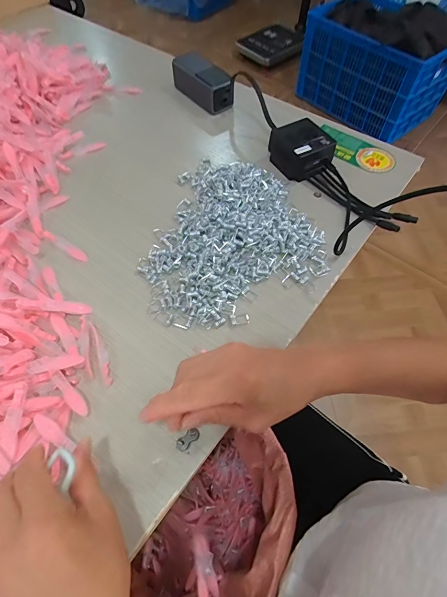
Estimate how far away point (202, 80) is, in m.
0.60
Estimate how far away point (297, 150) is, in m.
0.51
